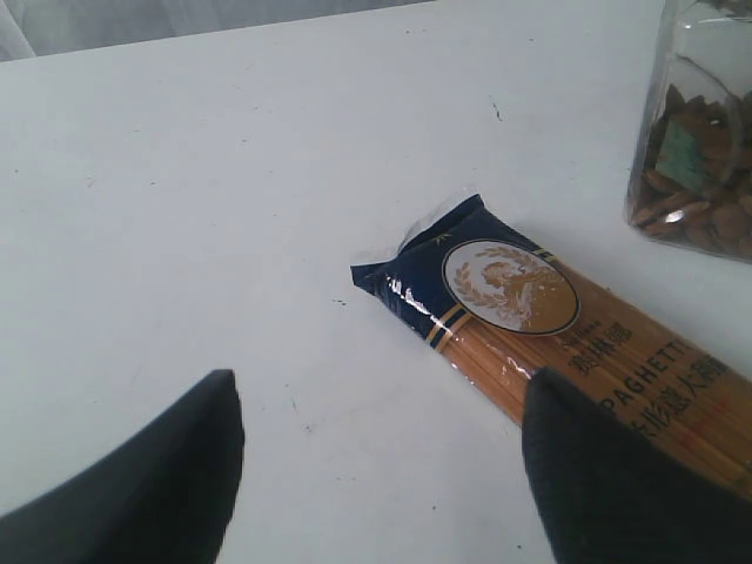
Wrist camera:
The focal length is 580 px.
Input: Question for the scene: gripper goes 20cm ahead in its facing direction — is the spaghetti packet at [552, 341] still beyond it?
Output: no
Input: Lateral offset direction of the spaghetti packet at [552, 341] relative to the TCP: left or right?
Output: right
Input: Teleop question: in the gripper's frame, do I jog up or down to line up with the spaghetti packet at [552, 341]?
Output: down
